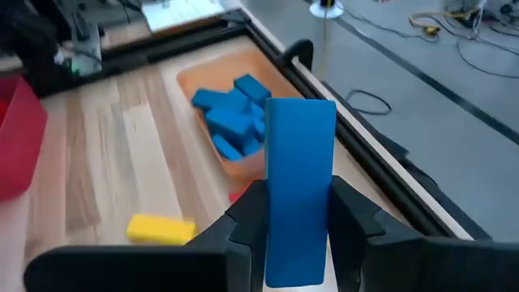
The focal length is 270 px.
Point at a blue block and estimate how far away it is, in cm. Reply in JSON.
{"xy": [300, 135], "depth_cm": 9.1}
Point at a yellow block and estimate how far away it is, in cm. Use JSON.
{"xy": [152, 229], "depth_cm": 28.9}
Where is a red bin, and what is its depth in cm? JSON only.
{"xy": [24, 122], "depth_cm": 36.7}
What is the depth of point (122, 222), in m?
0.312
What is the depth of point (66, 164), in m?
0.369
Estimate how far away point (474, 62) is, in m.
1.755
